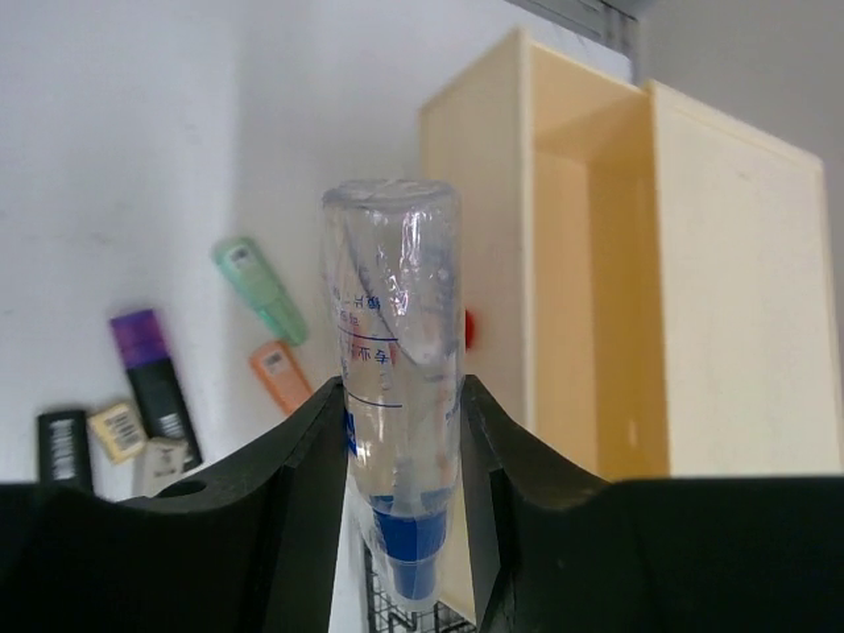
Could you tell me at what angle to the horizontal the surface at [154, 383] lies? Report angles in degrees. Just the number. 3
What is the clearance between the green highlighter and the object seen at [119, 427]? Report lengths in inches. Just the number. 3.8
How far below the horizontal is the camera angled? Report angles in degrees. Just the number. 58
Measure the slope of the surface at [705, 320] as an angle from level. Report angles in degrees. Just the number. 0
